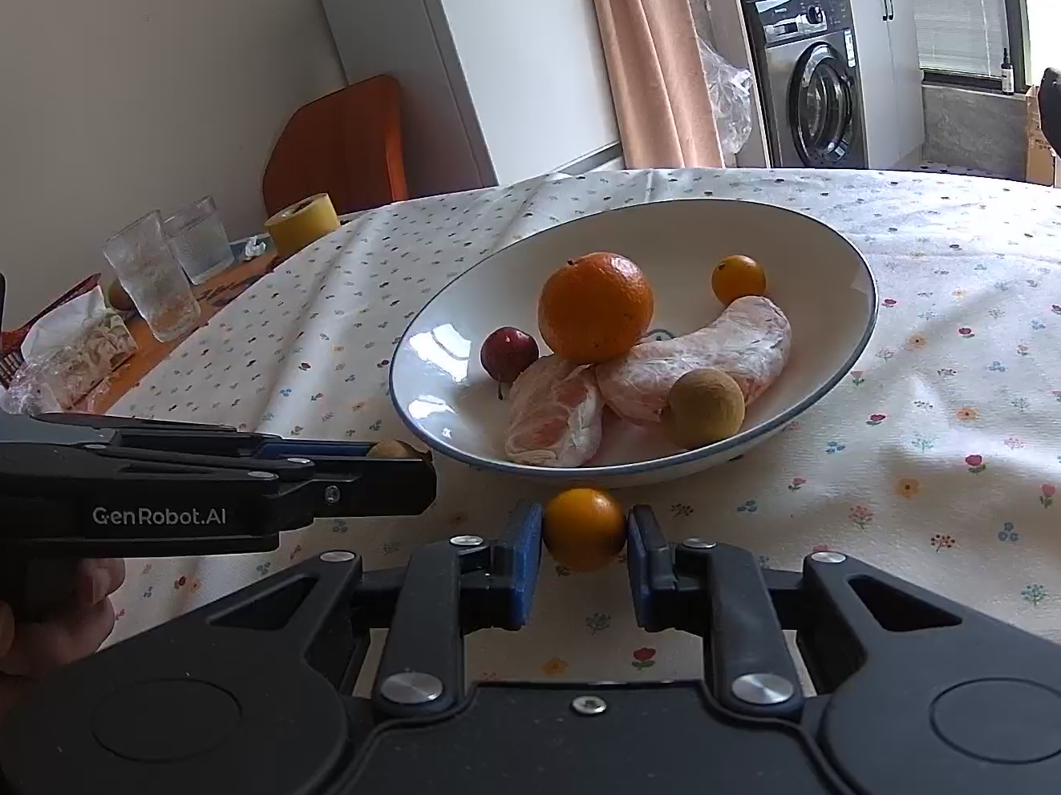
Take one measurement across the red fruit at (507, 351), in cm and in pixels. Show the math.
True size: about 2.4 cm
Edges: (487, 371), (526, 334)
Size in pixels = sqrt((526 - 487)^2 + (371 - 334)^2) = 54 px
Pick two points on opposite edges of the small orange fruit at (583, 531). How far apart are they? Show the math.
True size: about 1.9 cm
Edges: (583, 488), (583, 572)
Size in pixels = 572 - 488 = 84 px
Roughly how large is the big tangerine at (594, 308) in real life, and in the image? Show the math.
True size: about 4.4 cm
Edges: (539, 326), (651, 291)
Size in pixels = sqrt((651 - 539)^2 + (326 - 291)^2) = 117 px
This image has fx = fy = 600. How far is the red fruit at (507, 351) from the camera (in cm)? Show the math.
Distance = focal length * true size / size in pixels = 600 * 2.4 / 54 = 26.7 cm
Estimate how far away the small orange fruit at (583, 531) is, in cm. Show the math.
Distance = focal length * true size / size in pixels = 600 * 1.9 / 84 = 13.6 cm
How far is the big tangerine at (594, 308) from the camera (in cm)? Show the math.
Distance = focal length * true size / size in pixels = 600 * 4.4 / 117 = 22.6 cm
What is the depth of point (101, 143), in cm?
91.4
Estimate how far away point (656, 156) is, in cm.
124.0
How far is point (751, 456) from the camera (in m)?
0.208
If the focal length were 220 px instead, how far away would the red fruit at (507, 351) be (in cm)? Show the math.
Distance = focal length * true size / size in pixels = 220 * 2.4 / 54 = 9.8 cm
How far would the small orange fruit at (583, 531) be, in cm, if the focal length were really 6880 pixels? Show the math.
Distance = focal length * true size / size in pixels = 6880 * 1.9 / 84 = 155.6 cm
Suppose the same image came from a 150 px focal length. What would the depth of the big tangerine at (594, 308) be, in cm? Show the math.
Distance = focal length * true size / size in pixels = 150 * 4.4 / 117 = 5.6 cm
